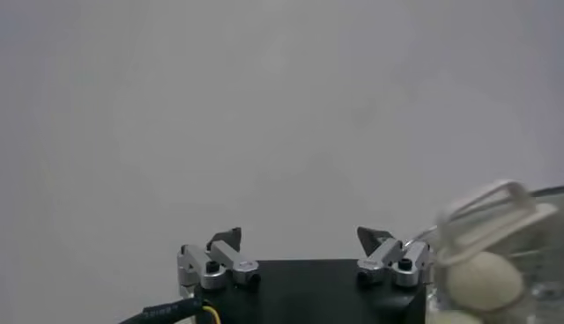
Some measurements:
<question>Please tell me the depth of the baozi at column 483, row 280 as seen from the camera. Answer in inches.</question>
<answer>12 inches from the camera.</answer>
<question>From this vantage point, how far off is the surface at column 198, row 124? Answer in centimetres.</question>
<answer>The surface at column 198, row 124 sits about 59 centimetres away.</answer>
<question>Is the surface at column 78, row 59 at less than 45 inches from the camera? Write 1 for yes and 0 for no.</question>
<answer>1</answer>
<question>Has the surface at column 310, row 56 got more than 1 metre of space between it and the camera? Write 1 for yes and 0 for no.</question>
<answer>0</answer>
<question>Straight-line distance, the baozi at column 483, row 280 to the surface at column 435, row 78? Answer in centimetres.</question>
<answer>Best guess: 43 centimetres.</answer>
